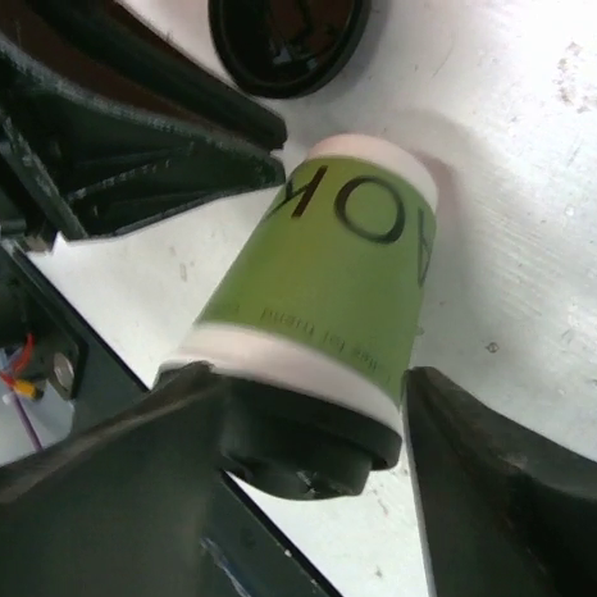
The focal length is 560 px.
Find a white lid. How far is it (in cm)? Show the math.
Location: (365, 147)
Opposite edges: (323, 140), (435, 187)
Span in the image = sqrt((435 - 323)^2 + (187 - 140)^2) = 121 px
True span: about 4.8 cm
Depth = focal length * true span / span in the image = 560 * 4.8 / 121 = 22.2 cm
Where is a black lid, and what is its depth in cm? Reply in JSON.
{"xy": [287, 41], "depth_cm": 27.1}
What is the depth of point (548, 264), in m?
0.22
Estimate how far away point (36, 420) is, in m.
0.56
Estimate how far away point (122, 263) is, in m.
0.41
